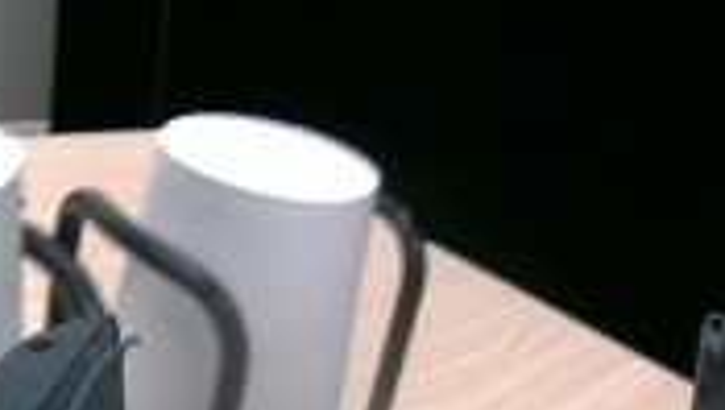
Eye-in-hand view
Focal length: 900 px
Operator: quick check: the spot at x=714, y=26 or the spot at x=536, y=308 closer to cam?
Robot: spot at x=536, y=308
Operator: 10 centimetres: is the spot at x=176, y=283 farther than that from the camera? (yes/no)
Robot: yes
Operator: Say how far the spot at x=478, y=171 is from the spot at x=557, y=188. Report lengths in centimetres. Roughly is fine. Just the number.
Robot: 12
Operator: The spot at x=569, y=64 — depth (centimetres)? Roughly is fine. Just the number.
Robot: 121
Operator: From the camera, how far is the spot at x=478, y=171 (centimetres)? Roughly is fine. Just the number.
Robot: 129
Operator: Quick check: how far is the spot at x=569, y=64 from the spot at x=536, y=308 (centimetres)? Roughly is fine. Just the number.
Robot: 71
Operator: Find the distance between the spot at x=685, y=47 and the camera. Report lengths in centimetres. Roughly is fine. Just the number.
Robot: 113
